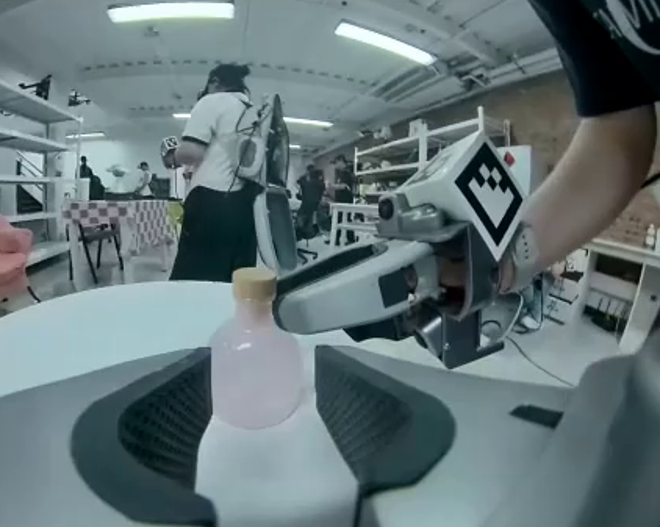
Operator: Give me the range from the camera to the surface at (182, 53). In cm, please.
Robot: ~203.5 centimetres.
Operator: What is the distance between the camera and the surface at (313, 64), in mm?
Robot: ~2815 millimetres.
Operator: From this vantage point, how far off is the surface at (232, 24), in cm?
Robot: ~171.2 centimetres.
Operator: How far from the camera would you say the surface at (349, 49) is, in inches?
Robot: ~96.5 inches.
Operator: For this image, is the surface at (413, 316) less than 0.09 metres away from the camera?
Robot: Nope.
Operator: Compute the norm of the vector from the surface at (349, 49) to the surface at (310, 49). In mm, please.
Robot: ~525 millimetres.
